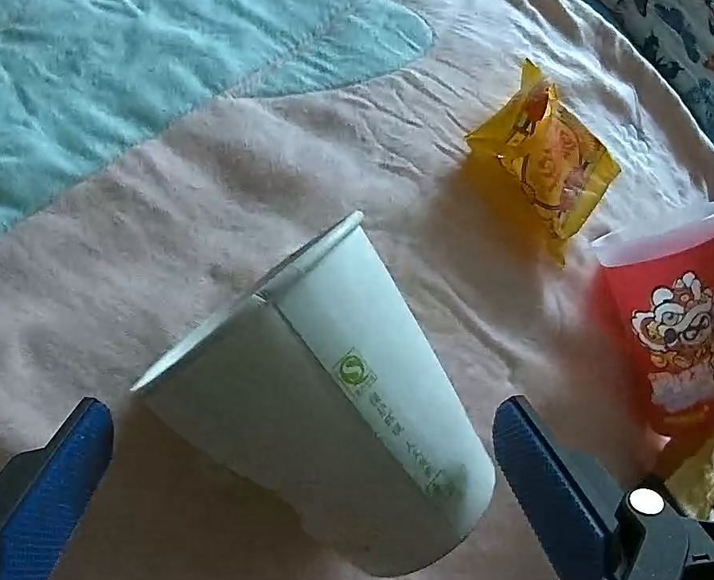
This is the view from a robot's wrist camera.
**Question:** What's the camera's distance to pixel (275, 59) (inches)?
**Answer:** ~8 inches.

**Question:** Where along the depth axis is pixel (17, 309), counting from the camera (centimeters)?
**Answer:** ~13 centimeters.

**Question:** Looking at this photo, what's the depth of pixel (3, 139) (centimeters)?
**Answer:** ~14 centimeters.

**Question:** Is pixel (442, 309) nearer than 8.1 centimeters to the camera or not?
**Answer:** No.

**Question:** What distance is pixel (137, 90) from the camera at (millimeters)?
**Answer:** ~165 millimeters.

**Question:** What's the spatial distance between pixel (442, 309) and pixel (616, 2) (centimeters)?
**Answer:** ~180 centimeters.

